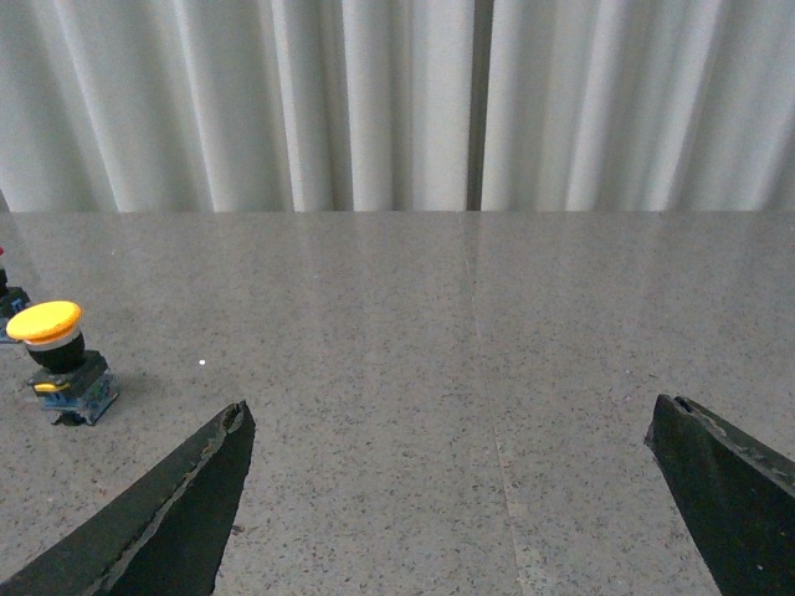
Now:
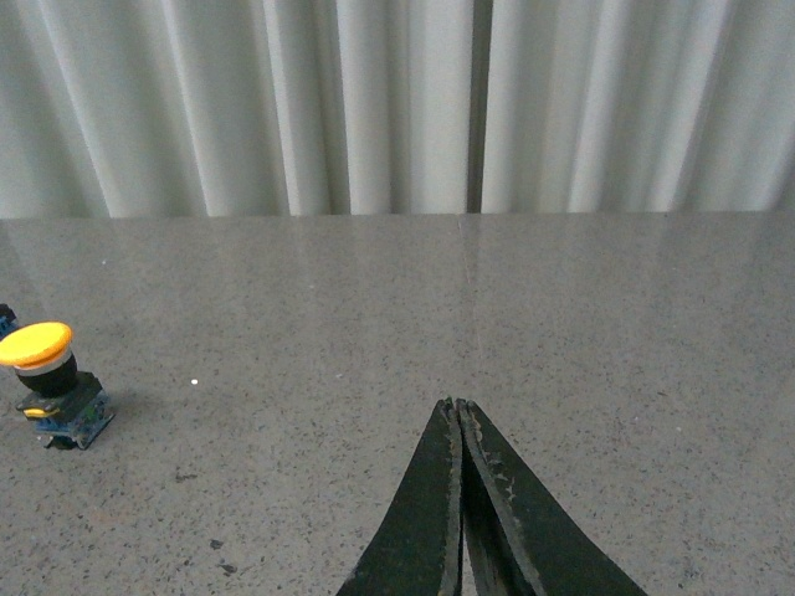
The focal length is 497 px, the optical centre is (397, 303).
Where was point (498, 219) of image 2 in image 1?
[497, 216]
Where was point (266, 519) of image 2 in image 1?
[272, 485]
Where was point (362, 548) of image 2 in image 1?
[363, 511]
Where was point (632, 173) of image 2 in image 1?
[628, 173]
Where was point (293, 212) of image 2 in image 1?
[297, 209]
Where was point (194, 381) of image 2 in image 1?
[202, 362]
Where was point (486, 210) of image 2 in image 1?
[485, 207]
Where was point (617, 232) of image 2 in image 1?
[613, 229]
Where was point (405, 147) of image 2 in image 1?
[407, 145]
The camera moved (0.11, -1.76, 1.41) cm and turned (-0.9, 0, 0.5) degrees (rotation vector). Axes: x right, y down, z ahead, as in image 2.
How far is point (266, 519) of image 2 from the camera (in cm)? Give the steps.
In image 1: (272, 485)
Lens distortion: small
Corrected for the turn = (272, 485) rotated by (0.9, 0, -0.5) degrees = (274, 477)
Disparity in y = 477 - 519 = -42 px
Pixels from centre = 477 - 303 = 174 px
Depth = (focal length * move down - pixels from centre * move ahead) / disparity = (497 * (-1.76) - 174 * 1.41) / (-42) = (-874.72 - 245.34) / (-42) = -1120.06 / (-42) = 26.7 cm
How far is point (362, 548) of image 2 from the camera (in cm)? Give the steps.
In image 1: (363, 511)
Lens distortion: small
Corrected for the turn = (363, 511) rotated by (0.9, 0, -0.5) degrees = (365, 502)
Disparity in y = 502 - 548 = -46 px
Pixels from centre = 502 - 303 = 199 px
Depth = (focal length * move down - pixels from centre * move ahead) / disparity = (497 * (-1.76) - 199 * 1.41) / (-46) = (-874.72 - 280.59) / (-46) = -1155.31 / (-46) = 25.1 cm
